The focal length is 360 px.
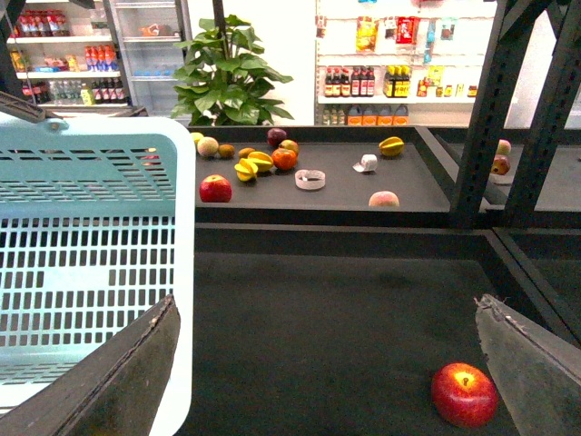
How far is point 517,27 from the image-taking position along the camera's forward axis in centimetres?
60.6

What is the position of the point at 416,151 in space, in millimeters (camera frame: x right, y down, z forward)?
(496, -283, 1431)

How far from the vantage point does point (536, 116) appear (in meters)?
0.75

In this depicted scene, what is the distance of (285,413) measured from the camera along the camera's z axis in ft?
1.76

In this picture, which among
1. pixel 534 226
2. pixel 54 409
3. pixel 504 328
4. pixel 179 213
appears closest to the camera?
pixel 54 409

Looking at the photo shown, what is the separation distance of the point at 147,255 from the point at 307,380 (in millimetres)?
317

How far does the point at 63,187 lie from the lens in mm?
432

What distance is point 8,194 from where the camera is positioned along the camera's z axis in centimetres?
45.0

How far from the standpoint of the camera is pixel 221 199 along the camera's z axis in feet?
3.54

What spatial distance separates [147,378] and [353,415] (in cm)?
52.6

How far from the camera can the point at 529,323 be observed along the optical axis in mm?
85

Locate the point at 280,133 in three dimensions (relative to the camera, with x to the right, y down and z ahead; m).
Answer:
(-0.047, -0.377, 1.527)

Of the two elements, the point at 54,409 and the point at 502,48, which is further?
the point at 502,48

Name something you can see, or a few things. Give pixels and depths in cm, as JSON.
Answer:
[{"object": "red apple", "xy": [463, 395], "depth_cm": 48.8}]

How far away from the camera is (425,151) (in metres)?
1.32

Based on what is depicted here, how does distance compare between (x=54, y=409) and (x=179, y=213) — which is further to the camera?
(x=179, y=213)

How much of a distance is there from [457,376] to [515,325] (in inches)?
19.66

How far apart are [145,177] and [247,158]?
0.91 meters
